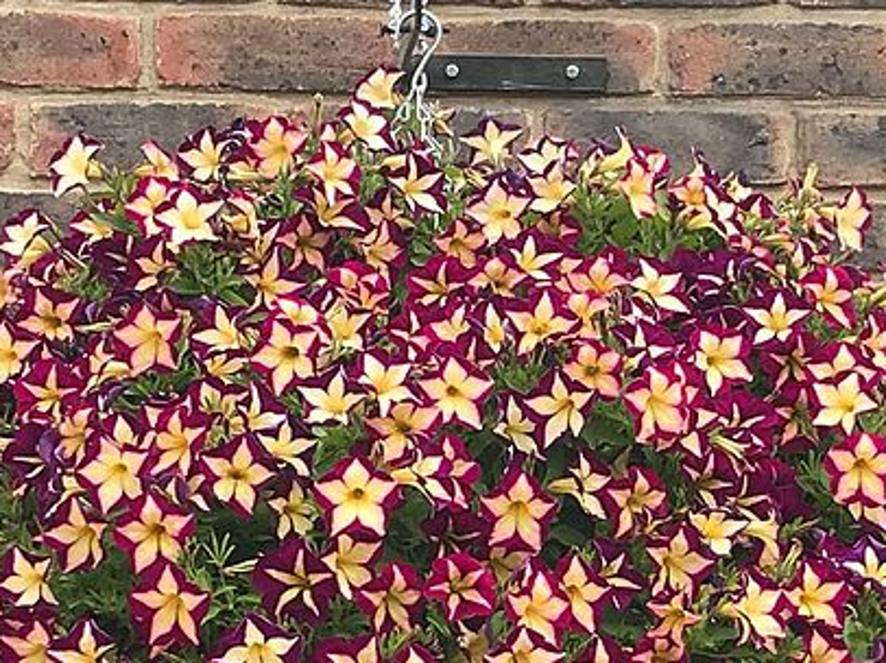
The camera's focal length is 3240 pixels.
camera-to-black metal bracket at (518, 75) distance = 3.02 m
